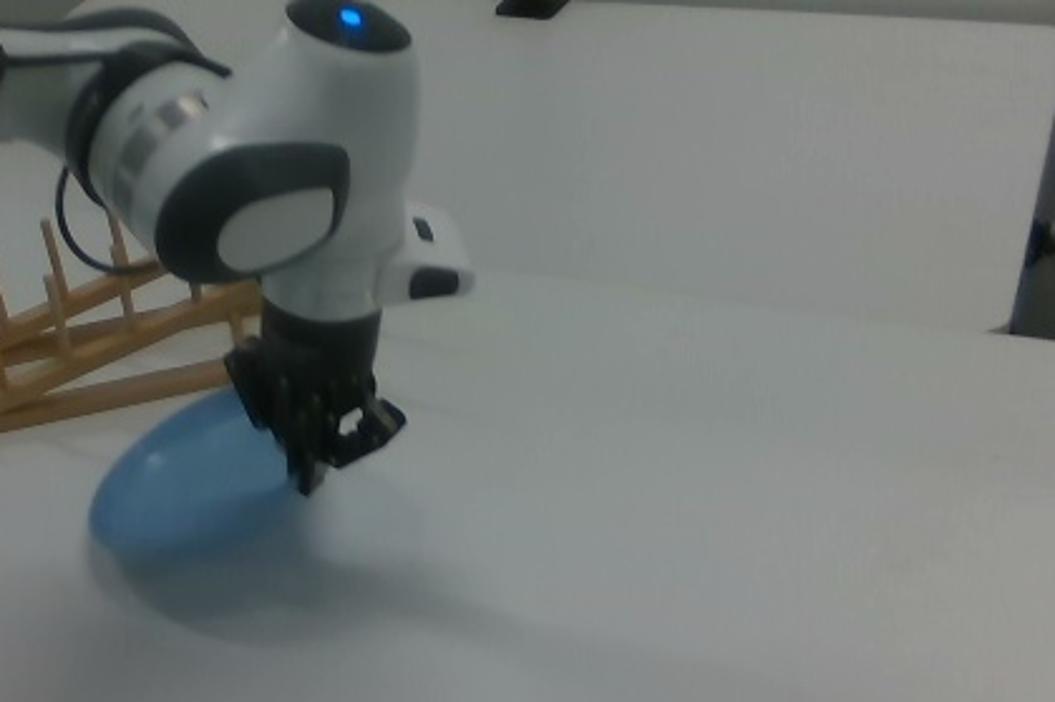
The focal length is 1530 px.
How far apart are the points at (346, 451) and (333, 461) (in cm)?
1.5
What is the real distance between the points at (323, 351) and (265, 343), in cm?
4.2
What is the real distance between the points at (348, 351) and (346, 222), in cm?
10.2
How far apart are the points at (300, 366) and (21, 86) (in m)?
0.241
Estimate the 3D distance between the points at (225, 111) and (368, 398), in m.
0.252
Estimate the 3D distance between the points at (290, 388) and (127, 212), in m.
0.218
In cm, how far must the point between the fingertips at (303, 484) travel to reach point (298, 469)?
1.8
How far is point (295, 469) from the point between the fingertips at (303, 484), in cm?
2.1
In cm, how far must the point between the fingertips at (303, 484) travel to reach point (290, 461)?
3.0
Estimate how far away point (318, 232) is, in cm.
81.1
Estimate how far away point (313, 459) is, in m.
1.001
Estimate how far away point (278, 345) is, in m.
0.924
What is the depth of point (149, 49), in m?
0.822
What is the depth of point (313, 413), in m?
0.969
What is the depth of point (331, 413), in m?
0.969
